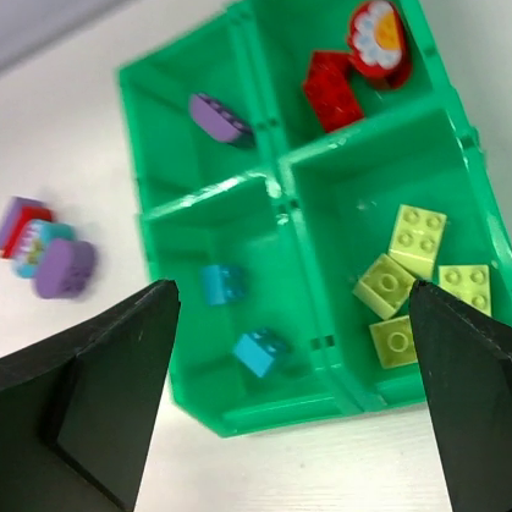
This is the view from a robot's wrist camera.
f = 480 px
(1) Along the gripper's forward direction, how far do the fingertips have left to the tray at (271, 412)?
1: 8 cm
2: 4 cm
Solution: 2
(2) Must the jaws be moved left so they line up with the tray?
1: No
2: Yes
Solution: 2
